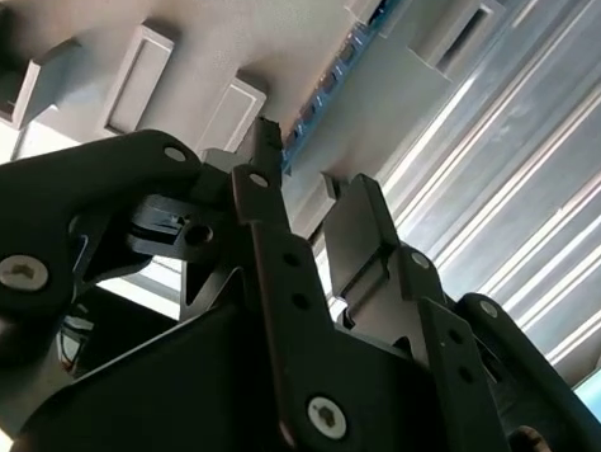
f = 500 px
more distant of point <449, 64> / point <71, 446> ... Point <449, 64>.
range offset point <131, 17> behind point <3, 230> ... 14.8 cm.
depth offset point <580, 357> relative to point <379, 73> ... 11.2 cm.
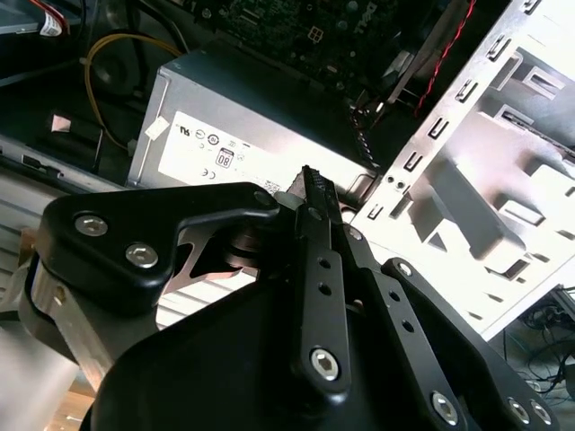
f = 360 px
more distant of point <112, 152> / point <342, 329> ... Point <112, 152>.
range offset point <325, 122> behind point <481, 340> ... 16.0 cm.
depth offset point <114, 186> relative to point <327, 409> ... 15.9 cm.
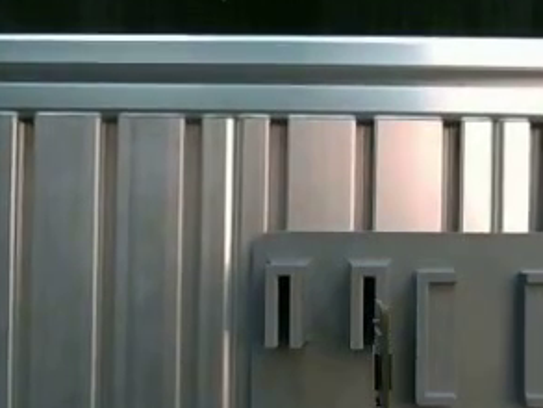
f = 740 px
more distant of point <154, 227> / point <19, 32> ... Point <19, 32>.
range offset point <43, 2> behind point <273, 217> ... 85.9 cm.
